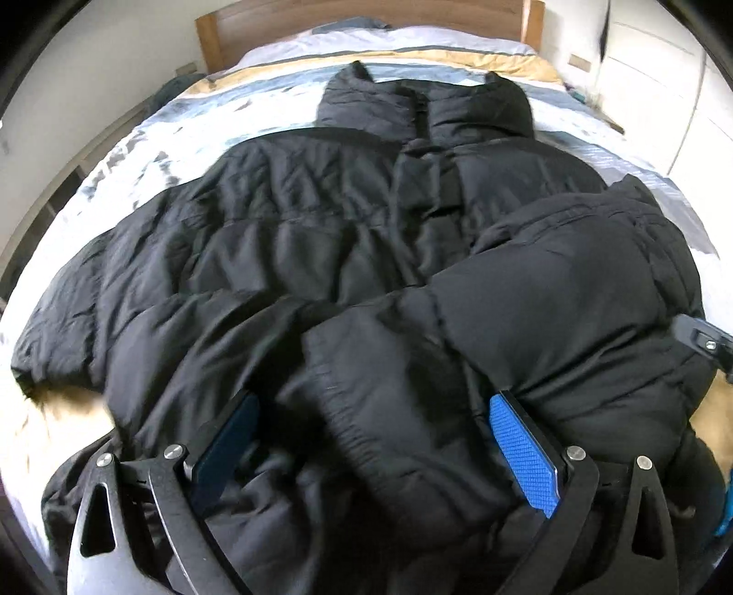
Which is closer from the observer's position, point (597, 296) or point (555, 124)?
point (597, 296)

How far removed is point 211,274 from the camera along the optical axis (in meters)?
0.156

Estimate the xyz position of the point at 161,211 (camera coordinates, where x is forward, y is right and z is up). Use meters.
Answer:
(0.209, -0.210, 0.100)

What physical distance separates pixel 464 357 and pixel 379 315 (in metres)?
0.040

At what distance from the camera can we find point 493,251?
123mm

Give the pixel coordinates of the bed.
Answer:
(151, 137)

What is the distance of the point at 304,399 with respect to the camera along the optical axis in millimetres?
108

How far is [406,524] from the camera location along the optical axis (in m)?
0.082

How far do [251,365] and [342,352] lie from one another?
0.040m

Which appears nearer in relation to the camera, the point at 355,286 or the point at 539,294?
the point at 539,294

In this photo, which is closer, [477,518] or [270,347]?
[477,518]

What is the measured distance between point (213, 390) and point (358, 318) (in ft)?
0.235

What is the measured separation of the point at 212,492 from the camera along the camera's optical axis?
6.2 cm

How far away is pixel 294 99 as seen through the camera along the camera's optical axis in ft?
1.595

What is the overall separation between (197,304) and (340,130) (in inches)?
8.42

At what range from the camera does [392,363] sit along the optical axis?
0.341 ft

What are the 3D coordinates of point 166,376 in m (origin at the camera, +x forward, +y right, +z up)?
(0.106, -0.098, -0.031)

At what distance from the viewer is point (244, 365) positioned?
4.40 inches
